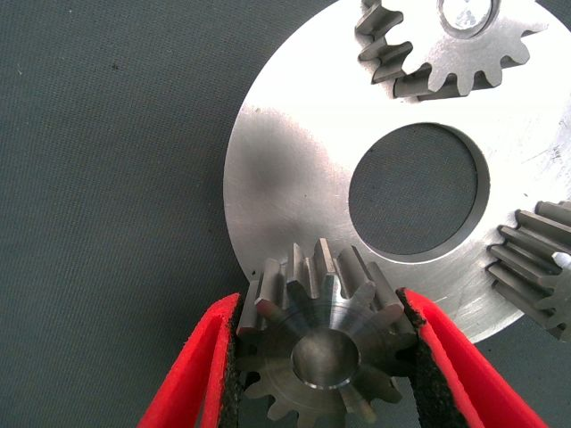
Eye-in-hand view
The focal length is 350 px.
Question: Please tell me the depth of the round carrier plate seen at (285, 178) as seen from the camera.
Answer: 0.112 m

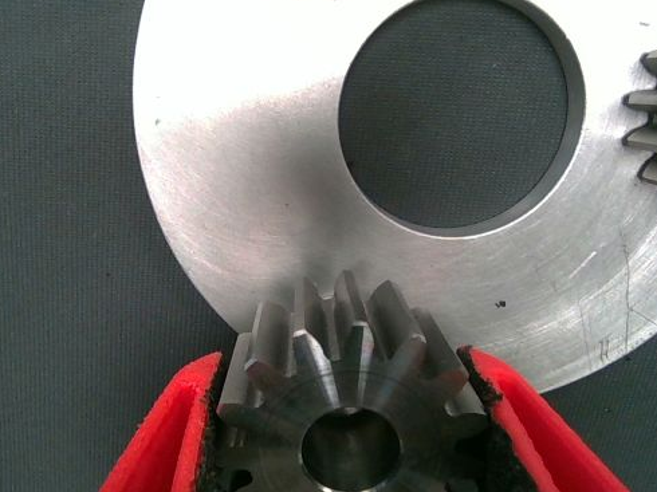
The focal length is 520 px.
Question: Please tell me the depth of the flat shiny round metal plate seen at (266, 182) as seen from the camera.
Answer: 0.106 m

